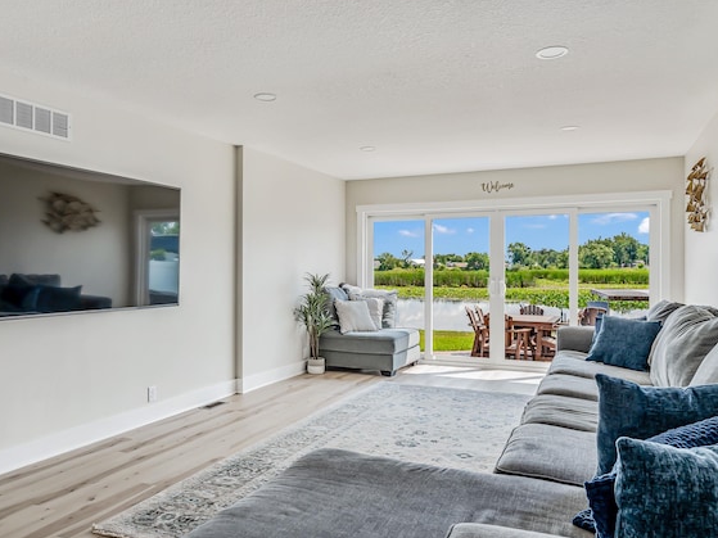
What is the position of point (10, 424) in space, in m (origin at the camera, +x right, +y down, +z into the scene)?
(-2.11, 0.94, 3.24)

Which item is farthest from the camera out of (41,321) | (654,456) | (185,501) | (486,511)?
(41,321)

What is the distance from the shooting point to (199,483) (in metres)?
3.02

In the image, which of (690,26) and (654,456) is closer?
(654,456)

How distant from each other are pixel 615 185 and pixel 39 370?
6.02m

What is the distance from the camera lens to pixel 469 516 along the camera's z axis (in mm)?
1526

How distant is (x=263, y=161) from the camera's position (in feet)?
18.7

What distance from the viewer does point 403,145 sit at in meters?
5.44

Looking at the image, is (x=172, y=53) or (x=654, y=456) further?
(x=172, y=53)

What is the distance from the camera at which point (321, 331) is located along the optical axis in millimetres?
6580

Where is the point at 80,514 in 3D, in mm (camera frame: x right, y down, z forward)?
(-1382, 1216, 2665)

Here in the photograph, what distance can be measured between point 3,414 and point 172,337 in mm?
1503

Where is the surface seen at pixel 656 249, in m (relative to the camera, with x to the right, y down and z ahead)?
(3.37, -0.22, 6.36)

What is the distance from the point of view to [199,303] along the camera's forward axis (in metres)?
4.90

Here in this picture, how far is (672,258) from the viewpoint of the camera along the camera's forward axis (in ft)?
20.3

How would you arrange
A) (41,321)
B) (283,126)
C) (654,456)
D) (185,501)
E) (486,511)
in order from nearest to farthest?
(654,456), (486,511), (185,501), (41,321), (283,126)

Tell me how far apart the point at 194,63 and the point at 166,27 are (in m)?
0.49

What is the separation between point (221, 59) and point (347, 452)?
2317mm

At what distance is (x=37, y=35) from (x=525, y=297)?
18.9 ft

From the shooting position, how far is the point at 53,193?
11.1ft

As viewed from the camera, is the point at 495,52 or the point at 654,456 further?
the point at 495,52

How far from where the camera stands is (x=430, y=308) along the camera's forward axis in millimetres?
7335

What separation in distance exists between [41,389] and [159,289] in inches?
45.0
